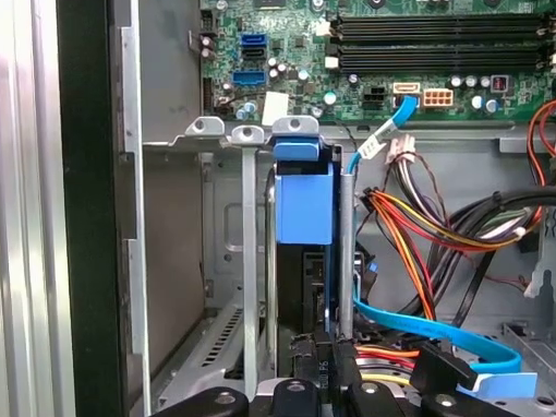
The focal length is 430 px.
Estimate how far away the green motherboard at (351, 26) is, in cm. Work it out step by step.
Real size: about 22.5 cm
Edges: (202, 26), (550, 26)
Apparent size = 550 - 202 = 348 px
Distance = focal length * real size / apparent size = 430 * 22.5 / 348 = 27.8 cm
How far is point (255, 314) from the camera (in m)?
0.171
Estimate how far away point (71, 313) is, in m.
0.156
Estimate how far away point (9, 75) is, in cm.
33.1
